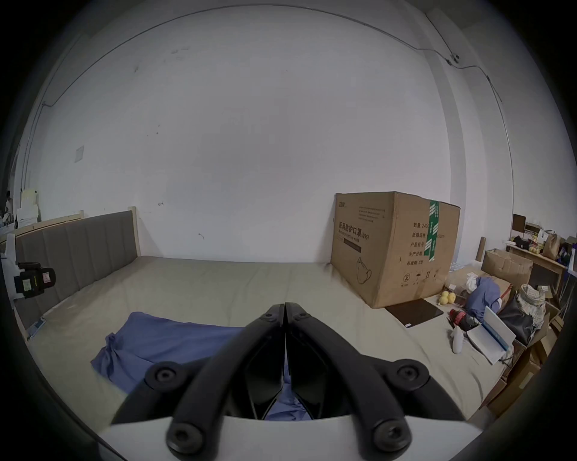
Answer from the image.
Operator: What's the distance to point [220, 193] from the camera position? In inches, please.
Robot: 41.0 inches
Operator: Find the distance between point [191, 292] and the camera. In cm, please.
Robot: 66.9 centimetres
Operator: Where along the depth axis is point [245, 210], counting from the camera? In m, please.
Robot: 1.083 metres
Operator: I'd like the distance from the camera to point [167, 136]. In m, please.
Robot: 0.903 metres
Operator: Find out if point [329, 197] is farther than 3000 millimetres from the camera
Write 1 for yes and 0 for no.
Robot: 0
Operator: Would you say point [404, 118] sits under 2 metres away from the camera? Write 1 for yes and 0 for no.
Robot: 1
